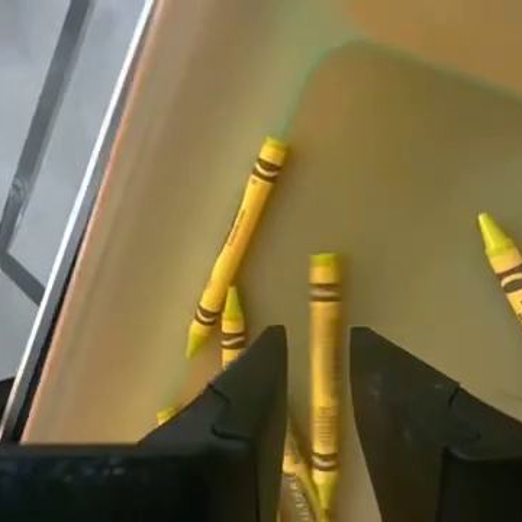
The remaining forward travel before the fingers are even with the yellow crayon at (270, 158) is 0.071 m.
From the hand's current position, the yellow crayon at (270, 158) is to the left.
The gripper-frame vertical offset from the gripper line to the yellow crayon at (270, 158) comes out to 0.034 m up.
